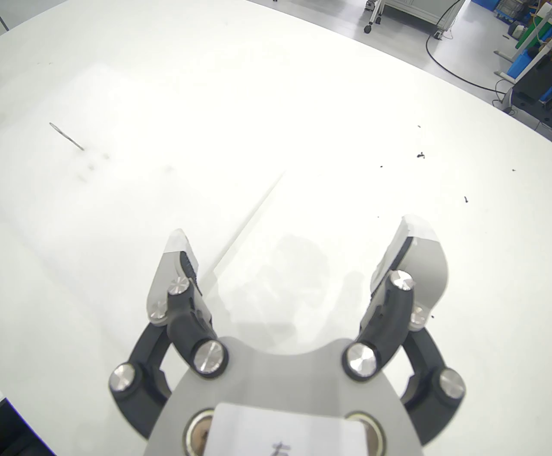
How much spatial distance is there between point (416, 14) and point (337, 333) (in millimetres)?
3061

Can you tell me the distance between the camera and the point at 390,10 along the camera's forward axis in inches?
85.73

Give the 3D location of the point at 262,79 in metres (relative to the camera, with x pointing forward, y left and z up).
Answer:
(0.282, 0.033, 0.197)

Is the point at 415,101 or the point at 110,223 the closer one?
the point at 110,223

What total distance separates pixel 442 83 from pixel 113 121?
47.9cm

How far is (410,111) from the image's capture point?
0.939 feet

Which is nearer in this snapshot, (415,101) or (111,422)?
(111,422)

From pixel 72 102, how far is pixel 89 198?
0.539ft

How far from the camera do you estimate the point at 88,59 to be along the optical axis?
0.898 ft

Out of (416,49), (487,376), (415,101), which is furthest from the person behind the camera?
(416,49)

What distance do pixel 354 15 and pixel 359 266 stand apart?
283.8 cm

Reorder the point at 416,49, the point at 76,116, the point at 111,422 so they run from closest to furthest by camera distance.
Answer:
the point at 111,422 → the point at 76,116 → the point at 416,49

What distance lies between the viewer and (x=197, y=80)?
0.877 feet

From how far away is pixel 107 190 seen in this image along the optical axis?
0.19 meters

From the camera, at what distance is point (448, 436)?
140mm

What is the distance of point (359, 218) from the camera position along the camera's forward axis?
0.20 m

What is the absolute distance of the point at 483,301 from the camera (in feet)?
0.61

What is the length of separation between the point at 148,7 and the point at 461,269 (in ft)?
2.15

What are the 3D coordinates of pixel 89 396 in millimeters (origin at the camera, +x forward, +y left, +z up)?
(124, 138, -122)

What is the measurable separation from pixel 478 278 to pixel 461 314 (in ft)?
0.14

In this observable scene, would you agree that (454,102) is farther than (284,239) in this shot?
Yes

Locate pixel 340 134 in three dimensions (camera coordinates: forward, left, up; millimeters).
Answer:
(251, -67, 104)

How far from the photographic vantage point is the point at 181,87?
10.19 inches
